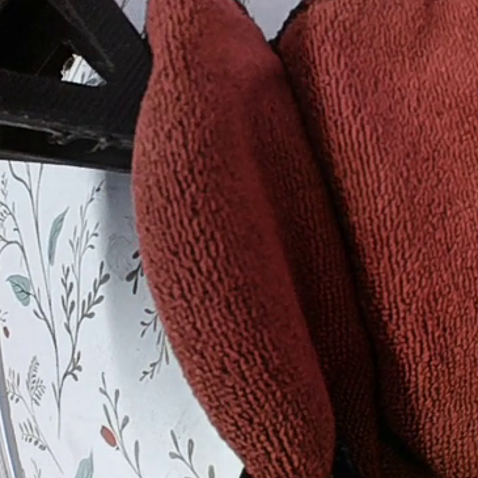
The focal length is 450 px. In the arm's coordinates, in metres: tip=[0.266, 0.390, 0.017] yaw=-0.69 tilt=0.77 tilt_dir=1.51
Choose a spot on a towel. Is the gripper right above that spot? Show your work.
Towel: pixel (426, 208)
Spot straight below the gripper: (315, 437)
Gap right in the picture ≈ 0.029 m
Gap up in the picture ≈ 0.053 m
Picture right, in the arm's axes = (cos(yaw), sin(yaw)) = (cos(-0.69), sin(-0.69)) = (0.771, -0.637)
Picture up, in the arm's axes = (-sin(yaw), cos(yaw)) = (0.637, 0.771)
Move = gap right × picture right + gap up × picture up = 0.029 × (0.771, -0.637) + 0.053 × (0.637, 0.771) = (0.056, 0.022) m
Goal = tip + move = (0.266, 0.390) + (0.056, 0.022) = (0.322, 0.412) m
Length of the move = √(0.056² + 0.022²) = 0.060 m
Lined up (within 0.02 m)? 0.060 ≥ 0.02, so no
